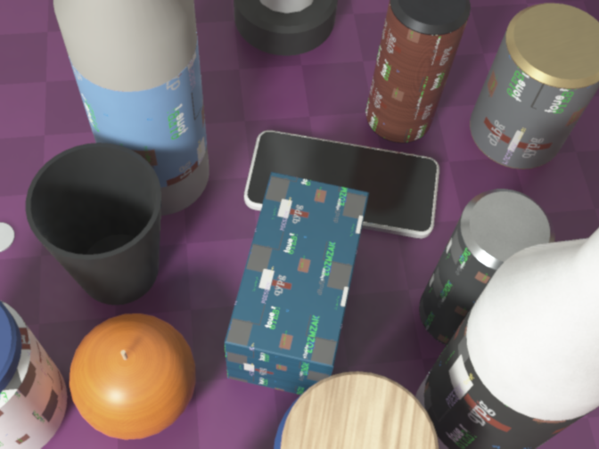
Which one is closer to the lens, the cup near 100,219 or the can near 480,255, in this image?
can
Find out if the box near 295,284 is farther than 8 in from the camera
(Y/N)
Y
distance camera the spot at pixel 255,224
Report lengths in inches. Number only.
23
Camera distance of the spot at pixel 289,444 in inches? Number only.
15
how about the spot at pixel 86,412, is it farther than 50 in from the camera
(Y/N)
N
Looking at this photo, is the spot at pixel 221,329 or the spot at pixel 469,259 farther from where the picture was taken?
spot at pixel 221,329
